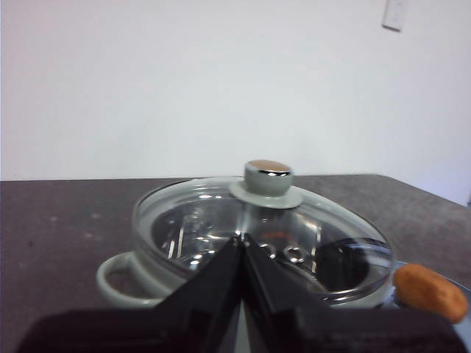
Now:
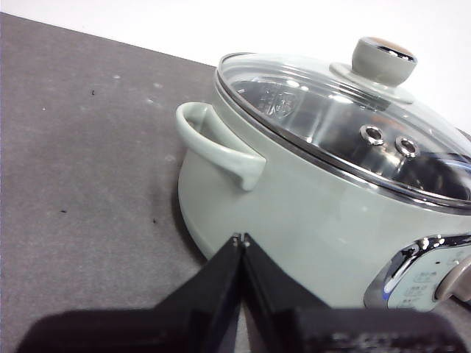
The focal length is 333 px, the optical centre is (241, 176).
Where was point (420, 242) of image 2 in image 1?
hidden
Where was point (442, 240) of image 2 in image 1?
hidden
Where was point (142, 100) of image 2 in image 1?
[81, 237]
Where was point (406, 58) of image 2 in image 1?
[284, 174]
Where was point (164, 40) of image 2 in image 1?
[98, 168]
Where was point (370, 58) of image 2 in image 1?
[256, 180]
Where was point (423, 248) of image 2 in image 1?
hidden
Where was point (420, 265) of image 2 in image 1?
out of view
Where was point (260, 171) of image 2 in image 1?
hidden
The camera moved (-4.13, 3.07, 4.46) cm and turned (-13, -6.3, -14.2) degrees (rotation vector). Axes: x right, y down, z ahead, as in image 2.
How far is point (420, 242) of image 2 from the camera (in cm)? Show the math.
Match in image 1: hidden, so can't triangulate
Estimated depth: about 19.4 cm
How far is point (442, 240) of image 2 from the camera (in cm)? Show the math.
Match in image 1: hidden, so can't triangulate
Estimated depth: about 19.6 cm
